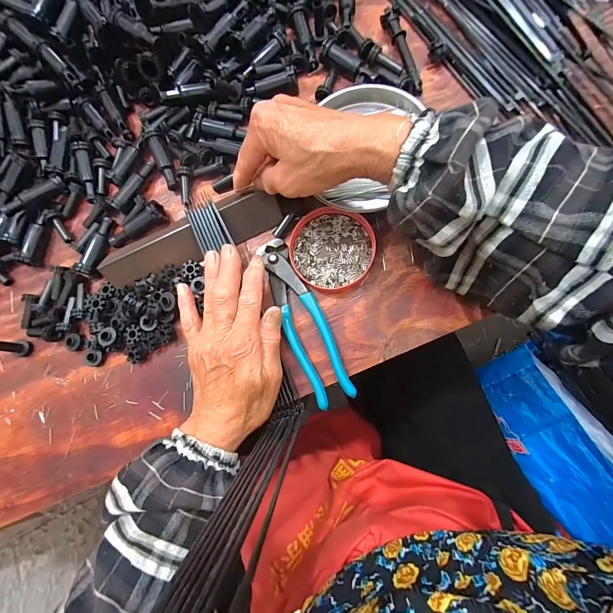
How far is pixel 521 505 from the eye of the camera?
0.409 m

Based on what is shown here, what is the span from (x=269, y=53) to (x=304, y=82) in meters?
0.045

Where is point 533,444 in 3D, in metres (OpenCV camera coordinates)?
(0.623, 0.377, 0.842)

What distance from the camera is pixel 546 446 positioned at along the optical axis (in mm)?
827

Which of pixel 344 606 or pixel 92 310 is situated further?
pixel 92 310

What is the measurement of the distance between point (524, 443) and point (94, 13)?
1.205 metres

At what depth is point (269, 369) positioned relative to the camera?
257 mm

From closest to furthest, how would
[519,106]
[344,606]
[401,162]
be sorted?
1. [401,162]
2. [344,606]
3. [519,106]

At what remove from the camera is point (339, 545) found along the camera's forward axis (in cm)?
34.2

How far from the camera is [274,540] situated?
42.3 cm

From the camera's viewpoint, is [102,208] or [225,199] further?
[102,208]

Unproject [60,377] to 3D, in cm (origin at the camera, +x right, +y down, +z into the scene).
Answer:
(-26.1, 7.5, 32.5)

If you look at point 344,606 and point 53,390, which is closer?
point 344,606

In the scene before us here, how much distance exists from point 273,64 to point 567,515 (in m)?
1.184

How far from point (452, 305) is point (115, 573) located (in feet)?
1.070

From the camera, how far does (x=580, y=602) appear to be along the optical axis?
0.143 m

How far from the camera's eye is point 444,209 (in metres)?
0.185

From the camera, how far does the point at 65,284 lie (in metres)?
0.329

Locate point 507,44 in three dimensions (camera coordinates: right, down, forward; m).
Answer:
(0.199, -0.258, 0.303)

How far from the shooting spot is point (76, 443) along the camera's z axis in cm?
31.4

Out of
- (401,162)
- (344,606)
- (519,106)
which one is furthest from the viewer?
(519,106)

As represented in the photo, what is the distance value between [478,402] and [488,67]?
1.343 ft

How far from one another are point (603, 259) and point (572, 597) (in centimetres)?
17.0
